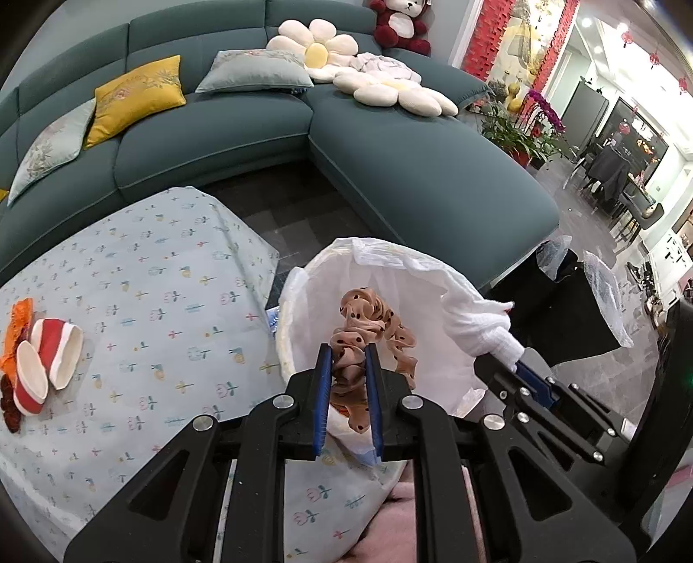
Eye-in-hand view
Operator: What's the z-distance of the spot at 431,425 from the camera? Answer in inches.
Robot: around 2.6 inches
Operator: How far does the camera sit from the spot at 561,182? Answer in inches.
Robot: around 95.2 inches
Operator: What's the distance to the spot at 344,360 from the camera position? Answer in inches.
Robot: around 4.5 inches
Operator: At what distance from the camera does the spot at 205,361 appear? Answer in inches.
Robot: around 9.6 inches
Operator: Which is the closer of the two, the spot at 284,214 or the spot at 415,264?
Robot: the spot at 415,264
